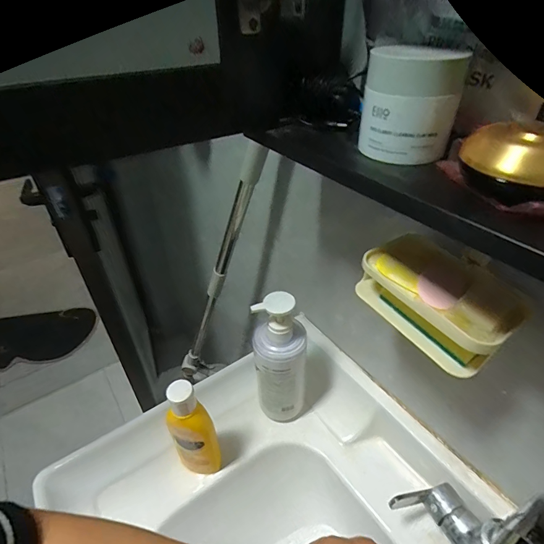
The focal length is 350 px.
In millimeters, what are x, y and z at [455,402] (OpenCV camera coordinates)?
(234, 166, 452)

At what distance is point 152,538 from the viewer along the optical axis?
0.30m

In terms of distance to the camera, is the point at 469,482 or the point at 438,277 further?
the point at 469,482

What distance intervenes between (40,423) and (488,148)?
1792 millimetres

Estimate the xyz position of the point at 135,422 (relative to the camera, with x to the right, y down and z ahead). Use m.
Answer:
(-0.214, 0.235, 0.553)

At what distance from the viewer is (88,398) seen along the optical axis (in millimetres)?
1504

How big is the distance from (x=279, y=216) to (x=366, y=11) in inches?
13.35

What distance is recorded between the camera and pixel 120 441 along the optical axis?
1.759ft

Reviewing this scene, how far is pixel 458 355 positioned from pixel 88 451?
52.7 cm

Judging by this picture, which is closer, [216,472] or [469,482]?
[469,482]

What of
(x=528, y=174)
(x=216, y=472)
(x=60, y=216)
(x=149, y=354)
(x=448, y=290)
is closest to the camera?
(x=528, y=174)

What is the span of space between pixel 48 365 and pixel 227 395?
152.8 cm

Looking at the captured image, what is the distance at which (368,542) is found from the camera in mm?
337

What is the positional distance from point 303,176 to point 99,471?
52.3 centimetres

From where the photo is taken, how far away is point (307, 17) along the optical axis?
1.123 feet

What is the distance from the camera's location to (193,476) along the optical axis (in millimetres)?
531

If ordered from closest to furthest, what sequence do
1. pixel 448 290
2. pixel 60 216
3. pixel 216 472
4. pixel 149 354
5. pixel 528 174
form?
pixel 528 174, pixel 448 290, pixel 216 472, pixel 60 216, pixel 149 354

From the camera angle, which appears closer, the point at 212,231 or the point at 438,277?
the point at 438,277

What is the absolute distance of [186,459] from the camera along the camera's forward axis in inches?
19.96

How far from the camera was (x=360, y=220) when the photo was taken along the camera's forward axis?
507mm

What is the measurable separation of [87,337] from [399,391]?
1.61 m

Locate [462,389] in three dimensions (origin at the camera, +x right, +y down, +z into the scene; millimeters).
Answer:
(234, 144, 435)

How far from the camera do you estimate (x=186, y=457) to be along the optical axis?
50.4 cm
